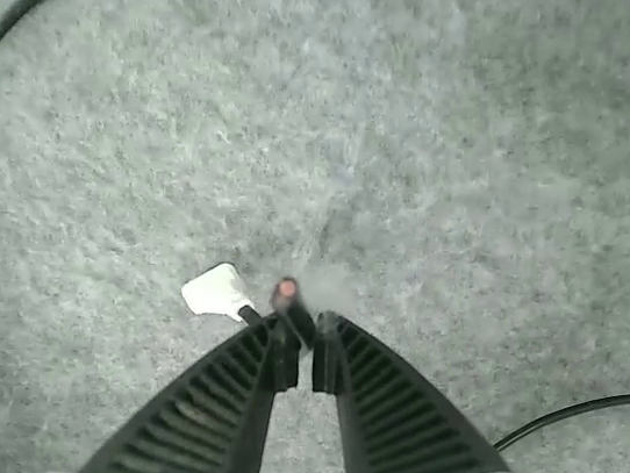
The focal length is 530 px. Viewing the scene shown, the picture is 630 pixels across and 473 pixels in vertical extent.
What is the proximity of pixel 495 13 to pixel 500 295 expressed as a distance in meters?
0.121

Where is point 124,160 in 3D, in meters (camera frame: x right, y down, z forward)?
(-0.083, -0.033, 0.234)

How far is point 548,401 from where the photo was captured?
0.836 ft

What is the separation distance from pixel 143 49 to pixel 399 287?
15.1cm

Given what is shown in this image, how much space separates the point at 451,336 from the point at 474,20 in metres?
0.139

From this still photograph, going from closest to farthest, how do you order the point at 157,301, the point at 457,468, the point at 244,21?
the point at 457,468, the point at 244,21, the point at 157,301

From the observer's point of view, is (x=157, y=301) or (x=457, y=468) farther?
(x=157, y=301)

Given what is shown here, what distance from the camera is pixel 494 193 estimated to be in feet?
0.749

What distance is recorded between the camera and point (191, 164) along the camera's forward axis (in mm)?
233

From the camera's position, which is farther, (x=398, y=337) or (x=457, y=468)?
(x=398, y=337)

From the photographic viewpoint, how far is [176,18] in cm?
21.7

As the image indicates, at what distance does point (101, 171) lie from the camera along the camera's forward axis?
23.5cm

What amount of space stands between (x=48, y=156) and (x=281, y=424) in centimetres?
16.7

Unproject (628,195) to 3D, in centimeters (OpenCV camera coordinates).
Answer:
(13.5, -1.8, 22.5)

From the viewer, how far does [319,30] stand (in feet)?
0.705

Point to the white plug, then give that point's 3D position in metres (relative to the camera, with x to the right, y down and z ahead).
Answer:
(214, 291), at (-0.046, 0.025, 0.244)

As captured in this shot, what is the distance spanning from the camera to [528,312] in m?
0.242

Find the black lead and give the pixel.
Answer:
(248, 313)

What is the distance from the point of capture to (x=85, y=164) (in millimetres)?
235
